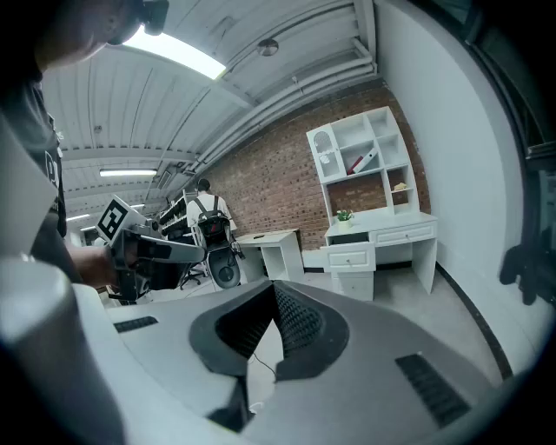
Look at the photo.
Between the spot at pixel (182, 288) and the spot at pixel (384, 298), the greater distance from the camera belongs to the spot at pixel (182, 288).
The scene depth at the spot at pixel (216, 193) is 10ft.
Of the spot at pixel (358, 249) and the spot at pixel (188, 143), the one in front from the camera's view is the spot at pixel (358, 249).
The offset in depth of the spot at pixel (173, 179) relative to the spot at pixel (249, 264) is 3ft.
